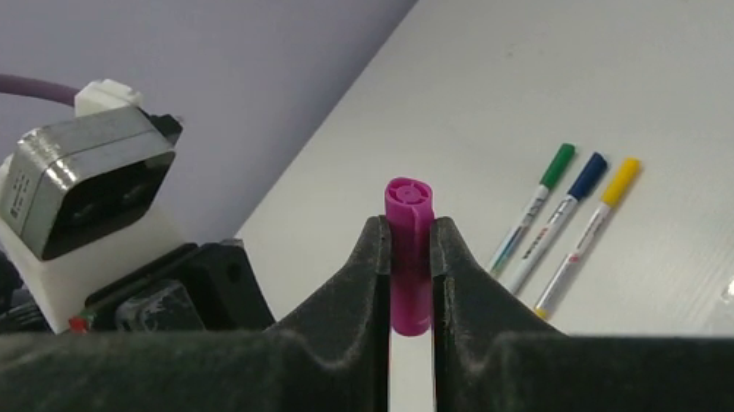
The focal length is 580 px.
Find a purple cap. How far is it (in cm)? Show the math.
Pixel: (410, 197)
Edges: (407, 178), (415, 335)
Size in the image = sqrt((415 - 407)^2 + (335 - 178)^2) = 157 px
True size ≈ 3.9 cm
Depth = focal length * true size / size in the image = 580 * 3.9 / 157 = 14.4 cm
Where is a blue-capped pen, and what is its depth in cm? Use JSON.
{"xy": [594, 168], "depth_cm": 44.6}
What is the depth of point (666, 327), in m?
0.355
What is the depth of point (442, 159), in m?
0.575
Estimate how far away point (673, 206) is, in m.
0.398
